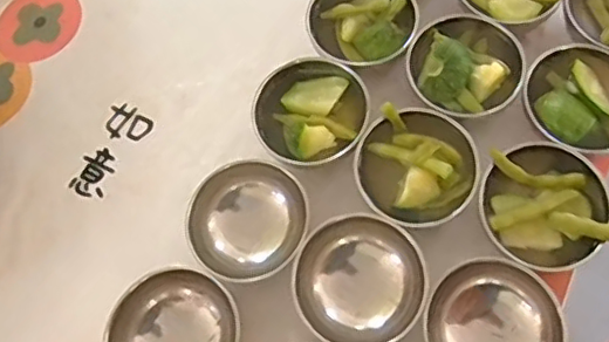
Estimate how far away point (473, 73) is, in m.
0.611
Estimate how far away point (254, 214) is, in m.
0.553
